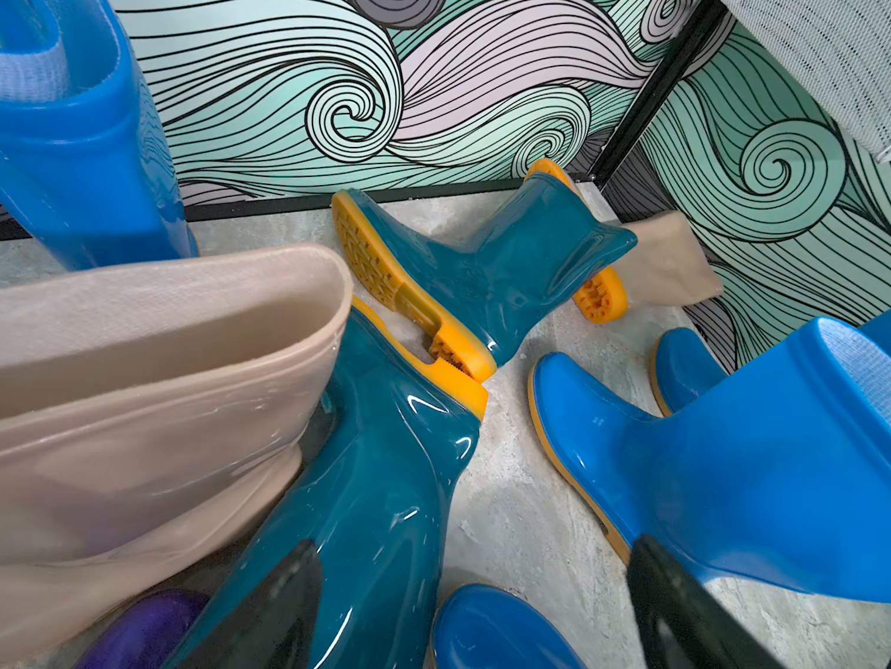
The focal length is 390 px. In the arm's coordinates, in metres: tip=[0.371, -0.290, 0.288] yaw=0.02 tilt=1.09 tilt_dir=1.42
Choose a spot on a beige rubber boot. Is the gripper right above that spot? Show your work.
Beige rubber boot: at (110, 472)
Going straight down, the gripper lands at: (376, 590)
Error right in the picture ≈ -0.106 m
Error up in the picture ≈ 0.023 m
Picture right, in the arm's axes = (cos(yaw), sin(yaw)) = (cos(0.02), sin(0.02)) = (1.000, 0.020)
Picture up, in the arm's axes = (-sin(yaw), cos(yaw)) = (-0.020, 1.000)
Move = error right * picture right + error up * picture up = -0.106 * (1.000, 0.020) + 0.023 * (-0.020, 1.000) = (-0.106, 0.021) m
Goal = tip + move = (0.371, -0.290) + (-0.106, 0.021) = (0.265, -0.269) m
Distance to move = sqrt((-0.106)^2 + 0.021^2) = 0.108 m
Lined up (within 0.02 m)? 0.108 >= 0.02, so no
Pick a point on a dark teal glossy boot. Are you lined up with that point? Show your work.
Dark teal glossy boot: at (368, 499)
Going straight down, the gripper lands at: (376, 590)
Error right in the picture ≈ -0.014 m
Error up in the picture ≈ 0.051 m
Picture right, in the arm's axes = (cos(yaw), sin(yaw)) = (cos(0.02), sin(0.02)) = (1.000, 0.020)
Picture up, in the arm's axes = (-sin(yaw), cos(yaw)) = (-0.020, 1.000)
Move = error right * picture right + error up * picture up = -0.014 * (1.000, 0.020) + 0.051 * (-0.020, 1.000) = (-0.015, 0.051) m
Goal = tip + move = (0.371, -0.290) + (-0.015, 0.051) = (0.356, -0.239) m
Distance to move = sqrt((-0.015)^2 + 0.051^2) = 0.053 m
Lined up (within 0.02 m)? 0.053 >= 0.02, so no
